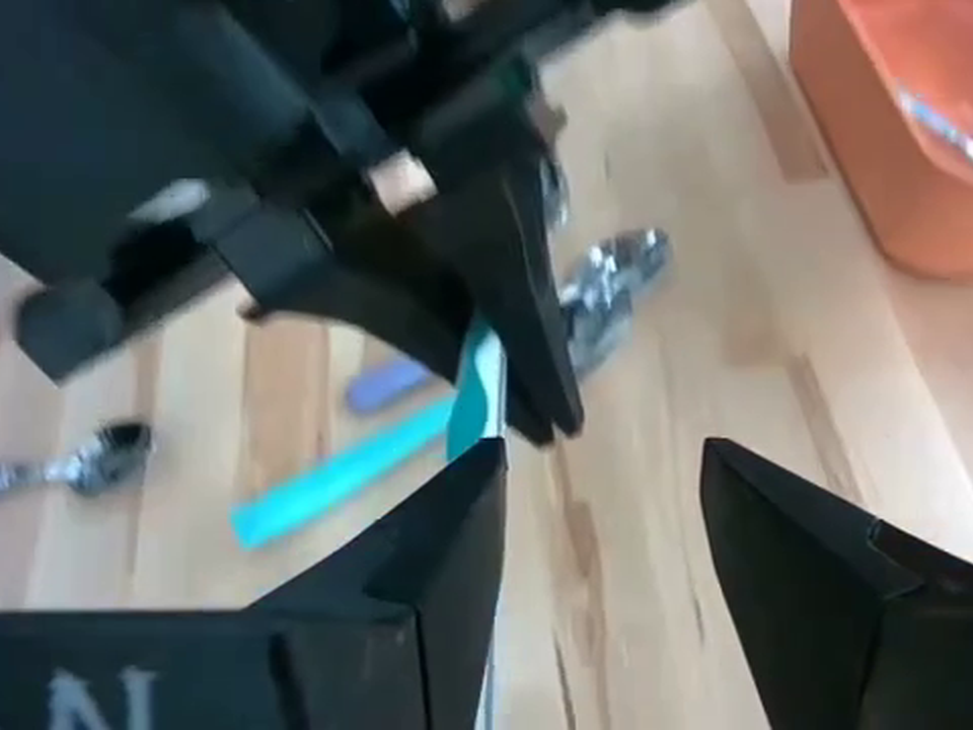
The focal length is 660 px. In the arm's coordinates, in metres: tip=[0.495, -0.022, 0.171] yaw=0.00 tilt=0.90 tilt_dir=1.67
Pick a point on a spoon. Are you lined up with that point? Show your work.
Spoon: pixel (102, 467)
Where the gripper would land if lowered vertically: (637, 627)
Error right in the picture ~ -0.233 m
Error up in the picture ~ 0.067 m
Picture right, in the arm's axes = (cos(yaw), sin(yaw)) = (cos(0.00), sin(0.00)) = (1.000, 0.000)
Picture up, in the arm's axes = (-sin(yaw), cos(yaw)) = (0.000, 1.000)
Move = error right * picture right + error up * picture up = -0.233 * (1.000, 0.000) + 0.067 * (0.000, 1.000) = (-0.233, 0.067) m
Goal = tip + move = (0.495, -0.022) + (-0.233, 0.067) = (0.262, 0.045) m
Length of the move = sqrt((-0.233)**2 + 0.067**2) = 0.242 m
Lined up (within 0.02 m)? 0.242 >= 0.02, so no
